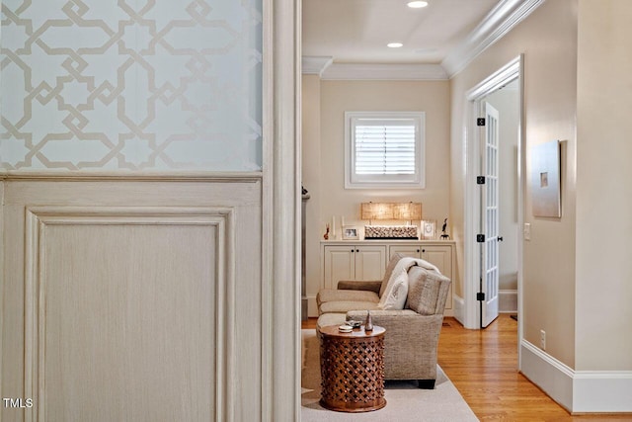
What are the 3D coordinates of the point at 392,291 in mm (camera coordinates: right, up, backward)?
(546, -571, -4855)

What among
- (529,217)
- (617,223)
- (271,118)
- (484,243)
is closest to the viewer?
(271,118)

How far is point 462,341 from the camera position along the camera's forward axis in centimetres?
640

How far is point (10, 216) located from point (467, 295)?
19.1ft

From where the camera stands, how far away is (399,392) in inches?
182

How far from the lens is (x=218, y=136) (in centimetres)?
188

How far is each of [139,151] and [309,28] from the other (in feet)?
14.8

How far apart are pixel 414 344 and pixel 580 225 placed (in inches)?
53.4

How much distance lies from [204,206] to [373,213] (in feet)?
20.0

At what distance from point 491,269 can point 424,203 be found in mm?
1180

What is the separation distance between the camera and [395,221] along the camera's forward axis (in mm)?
7945

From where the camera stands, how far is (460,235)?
24.2 ft

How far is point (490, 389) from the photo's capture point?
4.73 metres

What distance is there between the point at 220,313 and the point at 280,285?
0.61 ft

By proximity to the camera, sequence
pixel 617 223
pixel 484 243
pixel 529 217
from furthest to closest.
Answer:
pixel 484 243
pixel 529 217
pixel 617 223

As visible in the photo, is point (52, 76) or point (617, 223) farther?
point (617, 223)

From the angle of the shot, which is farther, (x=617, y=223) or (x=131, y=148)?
(x=617, y=223)

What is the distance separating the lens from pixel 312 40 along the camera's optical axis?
6.61m

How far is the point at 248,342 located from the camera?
1876 millimetres

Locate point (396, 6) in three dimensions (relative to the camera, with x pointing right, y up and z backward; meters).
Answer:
(0.64, 1.63, -5.44)

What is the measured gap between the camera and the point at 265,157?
1.86 meters

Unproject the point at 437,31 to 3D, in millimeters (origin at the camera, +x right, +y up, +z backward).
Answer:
(1124, 1656, -6273)
